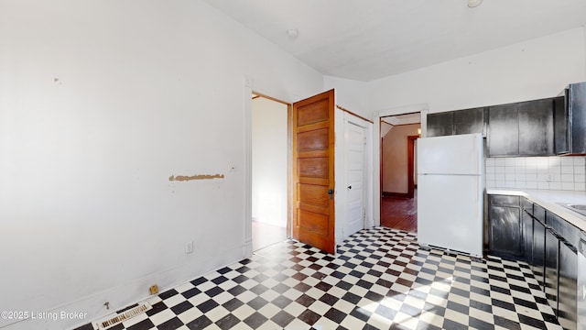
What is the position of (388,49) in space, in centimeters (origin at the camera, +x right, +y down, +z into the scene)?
(146, -176, 350)

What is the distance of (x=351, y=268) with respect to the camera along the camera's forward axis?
2.75 meters

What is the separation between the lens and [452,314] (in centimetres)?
188

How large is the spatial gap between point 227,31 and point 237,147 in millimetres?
1392

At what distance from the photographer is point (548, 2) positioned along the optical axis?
249 cm

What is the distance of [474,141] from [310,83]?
2.61 meters

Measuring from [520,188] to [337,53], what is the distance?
332 cm

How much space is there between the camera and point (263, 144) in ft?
16.0

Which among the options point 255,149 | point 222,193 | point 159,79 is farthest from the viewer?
point 255,149

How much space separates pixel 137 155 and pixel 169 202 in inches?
20.9

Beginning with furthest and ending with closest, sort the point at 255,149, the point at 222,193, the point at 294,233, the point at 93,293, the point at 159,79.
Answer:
1. the point at 255,149
2. the point at 294,233
3. the point at 222,193
4. the point at 159,79
5. the point at 93,293

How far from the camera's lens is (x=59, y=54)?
170 cm

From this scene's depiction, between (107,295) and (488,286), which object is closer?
(107,295)

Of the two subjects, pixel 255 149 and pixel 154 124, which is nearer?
pixel 154 124

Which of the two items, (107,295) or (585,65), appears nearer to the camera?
(107,295)

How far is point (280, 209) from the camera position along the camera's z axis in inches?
181

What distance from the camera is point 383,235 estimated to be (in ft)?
13.2

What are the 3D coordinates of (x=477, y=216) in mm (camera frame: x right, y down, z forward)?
(2377, 666, 2953)

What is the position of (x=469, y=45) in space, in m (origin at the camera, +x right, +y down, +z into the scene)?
(2.60, -1.76, 3.38)

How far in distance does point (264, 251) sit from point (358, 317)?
1674 millimetres

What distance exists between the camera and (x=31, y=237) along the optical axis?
1.60 m

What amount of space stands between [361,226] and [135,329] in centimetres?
364

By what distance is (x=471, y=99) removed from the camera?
3686mm
